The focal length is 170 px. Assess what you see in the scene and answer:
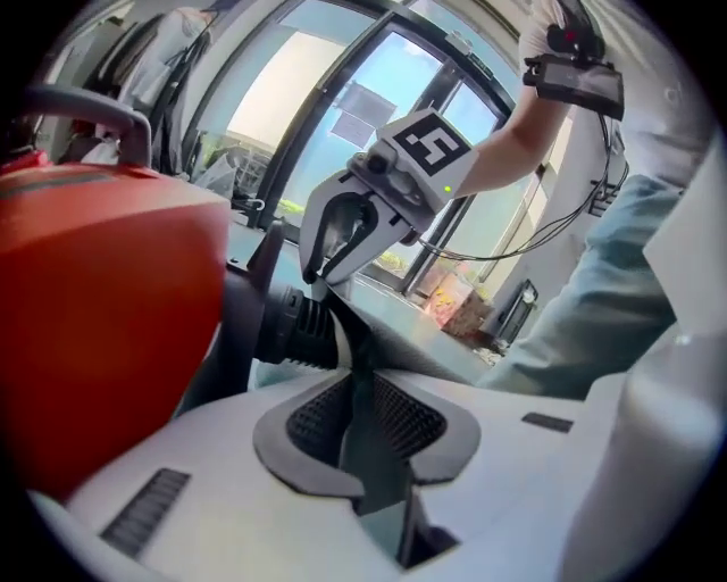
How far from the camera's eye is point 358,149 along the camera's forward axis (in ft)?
3.866

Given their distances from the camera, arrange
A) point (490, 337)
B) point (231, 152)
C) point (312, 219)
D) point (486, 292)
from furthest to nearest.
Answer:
point (490, 337)
point (486, 292)
point (231, 152)
point (312, 219)

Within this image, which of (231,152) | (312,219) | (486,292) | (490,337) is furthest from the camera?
(490,337)

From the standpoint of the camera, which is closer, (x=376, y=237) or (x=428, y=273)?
(x=376, y=237)

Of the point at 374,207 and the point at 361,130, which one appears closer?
the point at 374,207

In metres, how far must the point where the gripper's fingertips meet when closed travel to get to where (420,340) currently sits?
1.198

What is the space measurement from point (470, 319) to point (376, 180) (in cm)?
192.9

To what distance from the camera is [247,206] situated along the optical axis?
1199 millimetres

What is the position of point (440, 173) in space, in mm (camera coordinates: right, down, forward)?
(66, -99, 124)

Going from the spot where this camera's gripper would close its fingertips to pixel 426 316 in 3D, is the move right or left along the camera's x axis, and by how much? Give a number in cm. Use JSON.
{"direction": "right", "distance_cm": 65.2}

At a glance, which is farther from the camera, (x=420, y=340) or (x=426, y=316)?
(x=426, y=316)

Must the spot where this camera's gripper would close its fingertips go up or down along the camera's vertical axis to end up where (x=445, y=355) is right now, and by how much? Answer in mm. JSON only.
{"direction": "down", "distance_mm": 457}

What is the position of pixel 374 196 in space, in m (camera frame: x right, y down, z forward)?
(0.010, -0.087, 0.150)

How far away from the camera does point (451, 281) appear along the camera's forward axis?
5.629 ft

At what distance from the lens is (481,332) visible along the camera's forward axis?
203.1 centimetres

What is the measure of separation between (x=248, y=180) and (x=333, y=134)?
0.841 meters

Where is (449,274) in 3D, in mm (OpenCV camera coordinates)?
(946, -154, 1773)

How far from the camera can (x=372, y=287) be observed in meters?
1.570

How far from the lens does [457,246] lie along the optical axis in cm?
181.2

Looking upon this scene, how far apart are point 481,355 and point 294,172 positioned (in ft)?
8.283

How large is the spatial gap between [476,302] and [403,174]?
1808 mm

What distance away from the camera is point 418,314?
1.656 m

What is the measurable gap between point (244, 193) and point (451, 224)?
2.027 metres

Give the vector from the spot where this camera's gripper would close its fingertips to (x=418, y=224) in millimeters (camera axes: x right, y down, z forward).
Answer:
(43, -113, 40)

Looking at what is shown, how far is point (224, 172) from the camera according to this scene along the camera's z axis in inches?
31.30

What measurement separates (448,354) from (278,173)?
196.5cm

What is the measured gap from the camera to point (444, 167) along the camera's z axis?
12.2 centimetres
